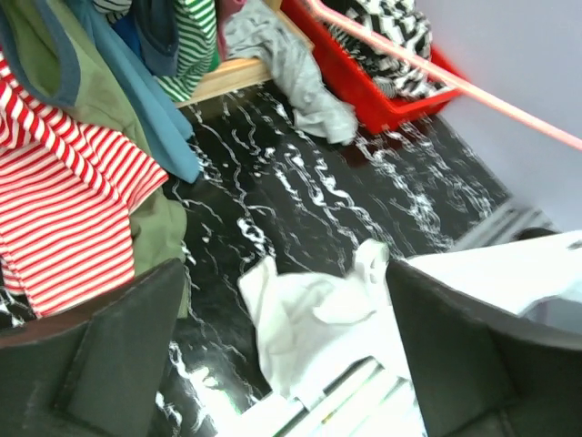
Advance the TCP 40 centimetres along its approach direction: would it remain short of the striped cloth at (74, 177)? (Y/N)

N

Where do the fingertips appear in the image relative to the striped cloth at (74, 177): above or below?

In the image, the fingertips are below the striped cloth at (74, 177).

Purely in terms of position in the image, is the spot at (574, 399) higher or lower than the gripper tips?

In the image, the spot at (574, 399) appears lower than the gripper tips.

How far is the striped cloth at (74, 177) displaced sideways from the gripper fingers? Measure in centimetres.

Best guess: 20.4 centimetres to the left.

